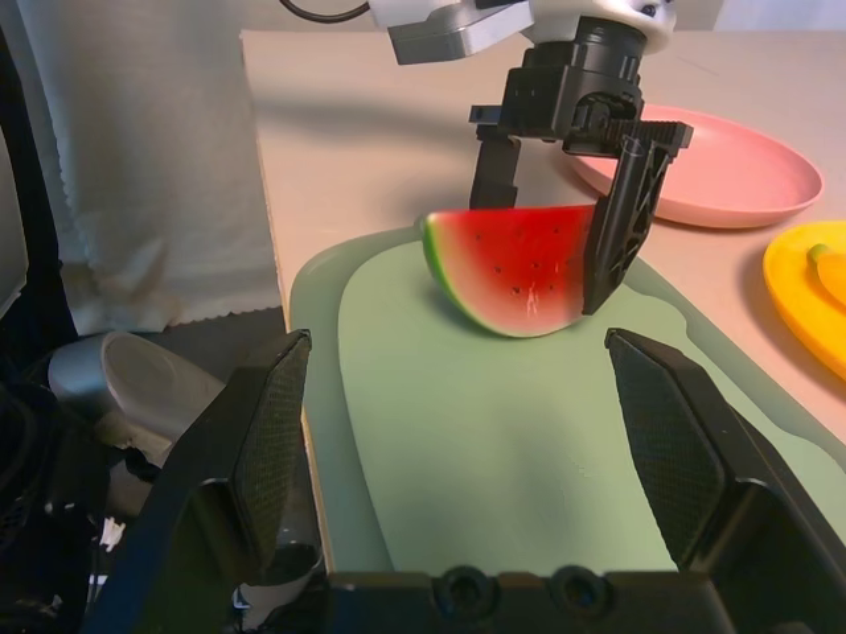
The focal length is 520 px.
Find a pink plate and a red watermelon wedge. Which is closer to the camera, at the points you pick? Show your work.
Pink plate: pixel (738, 178), depth ≈ 40.2 cm
Red watermelon wedge: pixel (506, 264), depth ≈ 24.5 cm
Comparison: 24.5 < 40.2
Closer to the camera: red watermelon wedge
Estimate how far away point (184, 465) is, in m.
0.080
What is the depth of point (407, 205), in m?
0.359
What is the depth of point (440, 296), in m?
0.287
